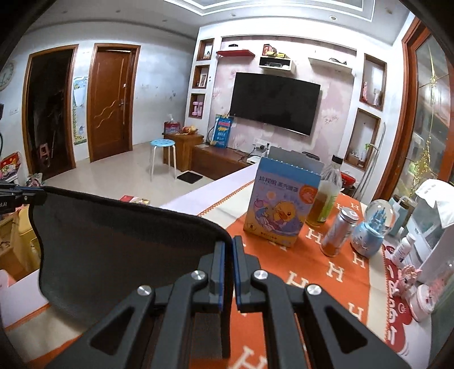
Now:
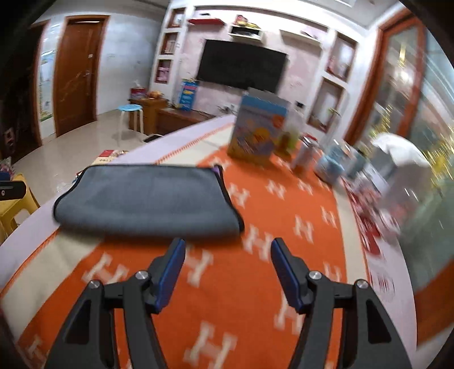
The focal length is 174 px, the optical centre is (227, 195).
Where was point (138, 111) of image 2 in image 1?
[171, 147]
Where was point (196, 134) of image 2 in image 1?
[212, 196]
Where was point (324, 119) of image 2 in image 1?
[361, 155]
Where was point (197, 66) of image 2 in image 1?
[229, 101]
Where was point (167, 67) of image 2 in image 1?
[200, 102]
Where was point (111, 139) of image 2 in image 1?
[145, 172]
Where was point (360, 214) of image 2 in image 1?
[395, 295]
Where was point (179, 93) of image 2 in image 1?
[213, 129]
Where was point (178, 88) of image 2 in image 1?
[212, 123]
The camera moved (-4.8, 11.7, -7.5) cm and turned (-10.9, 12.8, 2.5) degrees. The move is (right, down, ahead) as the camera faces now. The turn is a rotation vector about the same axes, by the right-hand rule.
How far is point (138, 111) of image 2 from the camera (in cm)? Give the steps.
Match in image 1: (171, 147)
Lens distortion: too large to triangulate
Depth ≈ 192.8 cm
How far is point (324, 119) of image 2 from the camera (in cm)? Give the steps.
Match in image 1: (361, 155)
Lens distortion: too large to triangulate
Depth ≈ 167.6 cm
